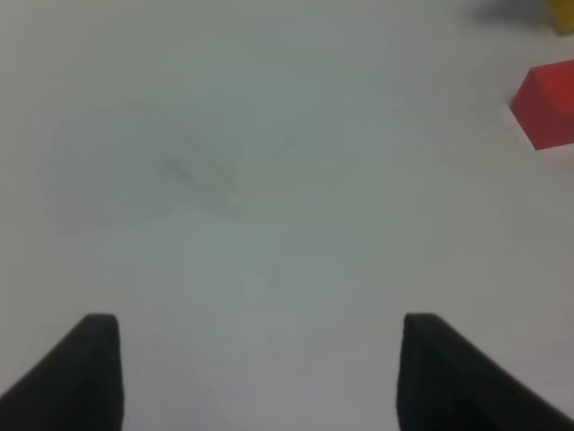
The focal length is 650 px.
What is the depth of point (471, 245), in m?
0.397
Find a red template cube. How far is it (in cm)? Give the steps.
Location: (549, 102)
Opposite edges: (545, 66), (559, 144)
Size in pixels = sqrt((559 - 545)^2 + (144 - 66)^2) = 79 px
True size: about 5.4 cm
Distance from the camera = focal length * true size / size in pixels = 650 * 5.4 / 79 = 44.4 cm
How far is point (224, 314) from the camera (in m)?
0.366
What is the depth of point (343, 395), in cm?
34.2
